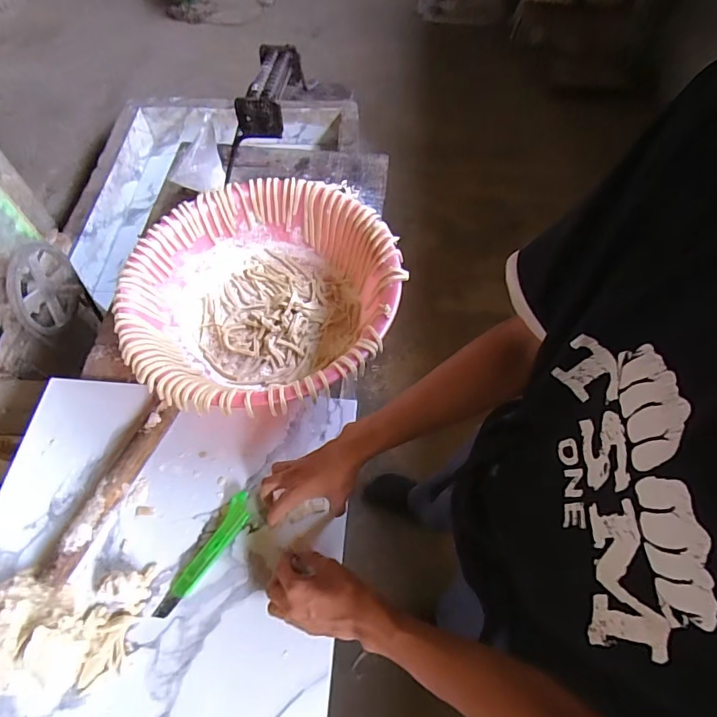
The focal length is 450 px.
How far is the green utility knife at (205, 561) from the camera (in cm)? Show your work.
Opposite edges: (249, 496), (159, 618)
Actual span parallel to the image plane: about 19.9 cm
Span in the image = sqrt((249 - 159)^2 + (618 - 496)^2) = 152 px
Distance = focal length * actual span / span in the image = 450 * 19.9 / 152 = 58.9 cm
